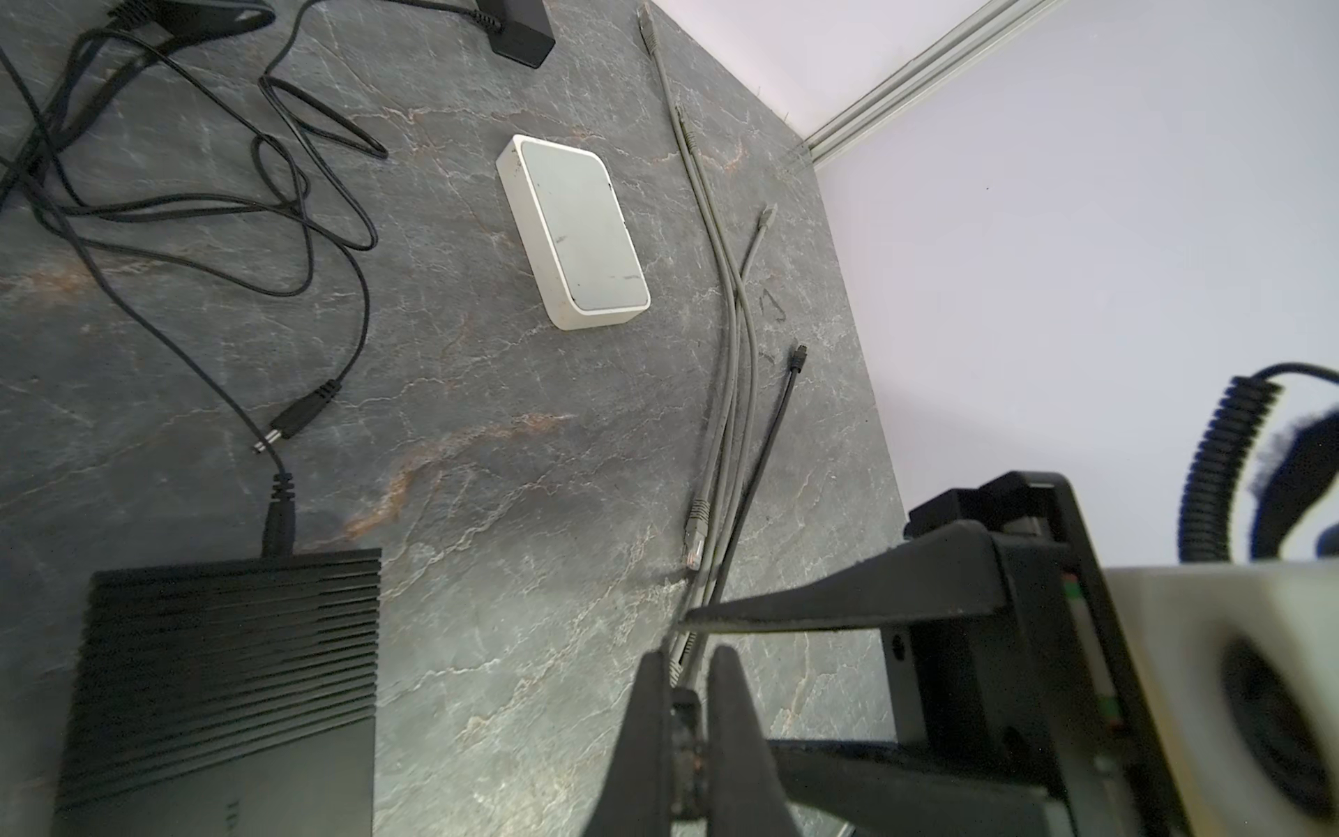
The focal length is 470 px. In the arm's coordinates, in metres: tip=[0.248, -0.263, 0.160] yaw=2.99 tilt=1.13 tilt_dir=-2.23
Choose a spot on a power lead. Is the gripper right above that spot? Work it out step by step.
Power lead: at (280, 508)
Where the gripper would land: (403, 670)
Offset right in the picture ≈ -0.056 m
Offset up in the picture ≈ 0.047 m
Picture right, in the arm's axes = (cos(yaw), sin(yaw)) = (cos(2.99), sin(2.99)) = (-0.989, 0.151)
Picture up, in the arm's axes = (-sin(yaw), cos(yaw)) = (-0.151, -0.989)
Move = offset right × picture right + offset up × picture up = -0.056 × (-0.989, 0.151) + 0.047 × (-0.151, -0.989) = (0.048, -0.055) m
Target = tip + move = (0.248, -0.263) + (0.048, -0.055) = (0.296, -0.318) m
Length of the move = √(0.048² + (-0.055)²) = 0.073 m
Lined up (within 0.02 m)? 0.073 ≥ 0.02, so no
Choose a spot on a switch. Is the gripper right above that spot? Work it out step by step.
Switch: at (217, 653)
Where the gripper would land: (403, 670)
Offset right in the picture ≈ -0.060 m
Offset up in the picture ≈ 0.006 m
Picture right, in the arm's axes = (cos(yaw), sin(yaw)) = (cos(2.99), sin(2.99)) = (-0.989, 0.151)
Picture up, in the arm's axes = (-sin(yaw), cos(yaw)) = (-0.151, -0.989)
Move = offset right × picture right + offset up × picture up = -0.060 × (-0.989, 0.151) + 0.006 × (-0.151, -0.989) = (0.058, -0.015) m
Target = tip + move = (0.248, -0.263) + (0.058, -0.015) = (0.306, -0.278) m
Length of the move = √(0.058² + (-0.015)²) = 0.060 m
Lined up (within 0.02 m)? 0.060 ≥ 0.02, so no
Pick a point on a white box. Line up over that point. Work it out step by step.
White box: at (572, 232)
Where the gripper would land: (403, 670)
Offset right in the picture ≈ 0.034 m
Offset up in the picture ≈ 0.217 m
Picture right, in the arm's axes = (cos(yaw), sin(yaw)) = (cos(2.99), sin(2.99)) = (-0.989, 0.151)
Picture up, in the arm's axes = (-sin(yaw), cos(yaw)) = (-0.151, -0.989)
Move = offset right × picture right + offset up × picture up = 0.034 × (-0.989, 0.151) + 0.217 × (-0.151, -0.989) = (-0.066, -0.209) m
Target = tip + move = (0.248, -0.263) + (-0.066, -0.209) = (0.182, -0.472) m
Length of the move = √((-0.066)² + (-0.209)²) = 0.219 m
Lined up before the move (within 0.02 m)? 0.219 ≥ 0.02, so no
